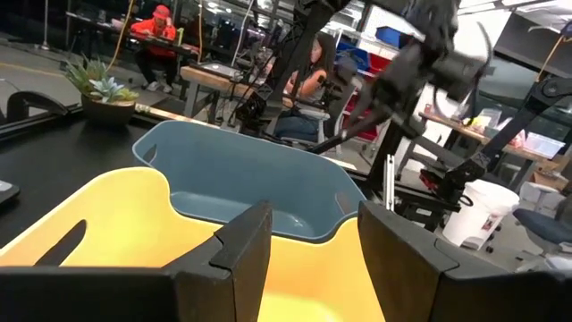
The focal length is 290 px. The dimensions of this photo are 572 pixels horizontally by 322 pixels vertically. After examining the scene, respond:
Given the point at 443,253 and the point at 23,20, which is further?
the point at 23,20

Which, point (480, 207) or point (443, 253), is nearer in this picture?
point (443, 253)

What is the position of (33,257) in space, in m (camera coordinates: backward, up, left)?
(-0.172, -0.056, 0.153)

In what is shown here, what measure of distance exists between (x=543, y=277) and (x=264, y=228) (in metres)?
0.065

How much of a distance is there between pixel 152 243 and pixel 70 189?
230mm

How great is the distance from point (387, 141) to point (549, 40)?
15.080ft

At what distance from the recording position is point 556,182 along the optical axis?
11.416 feet

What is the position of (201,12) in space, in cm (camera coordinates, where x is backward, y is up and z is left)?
(-336.4, 177.2, 102.1)

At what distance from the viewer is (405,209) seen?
0.872m

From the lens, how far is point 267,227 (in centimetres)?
9.2

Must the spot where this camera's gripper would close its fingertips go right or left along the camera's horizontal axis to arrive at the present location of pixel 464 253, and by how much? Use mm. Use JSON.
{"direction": "right", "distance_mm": 30}

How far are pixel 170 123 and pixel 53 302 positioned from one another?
41.6cm

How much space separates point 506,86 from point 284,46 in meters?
4.571

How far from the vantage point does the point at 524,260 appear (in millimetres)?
3472

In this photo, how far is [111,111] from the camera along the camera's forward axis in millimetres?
629

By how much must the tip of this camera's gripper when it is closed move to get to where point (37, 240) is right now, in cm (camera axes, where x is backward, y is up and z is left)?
(-6.5, -2.7, 16.3)

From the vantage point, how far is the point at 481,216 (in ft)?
11.204

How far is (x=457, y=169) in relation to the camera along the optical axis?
0.906m

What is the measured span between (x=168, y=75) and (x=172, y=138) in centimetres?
346.3

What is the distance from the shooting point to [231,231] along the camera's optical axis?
0.078 m

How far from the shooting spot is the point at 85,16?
344.1 centimetres

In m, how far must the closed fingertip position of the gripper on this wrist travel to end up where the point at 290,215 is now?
0.430

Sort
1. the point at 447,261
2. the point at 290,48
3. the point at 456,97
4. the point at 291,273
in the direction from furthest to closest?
the point at 290,48 > the point at 456,97 > the point at 291,273 > the point at 447,261

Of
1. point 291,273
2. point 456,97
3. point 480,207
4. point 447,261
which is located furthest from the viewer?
point 480,207

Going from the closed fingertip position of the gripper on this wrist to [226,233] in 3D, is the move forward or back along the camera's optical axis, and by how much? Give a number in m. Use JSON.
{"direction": "back", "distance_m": 0.034}

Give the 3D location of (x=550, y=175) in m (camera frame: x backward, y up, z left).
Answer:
(-3.495, -0.140, -3.194)
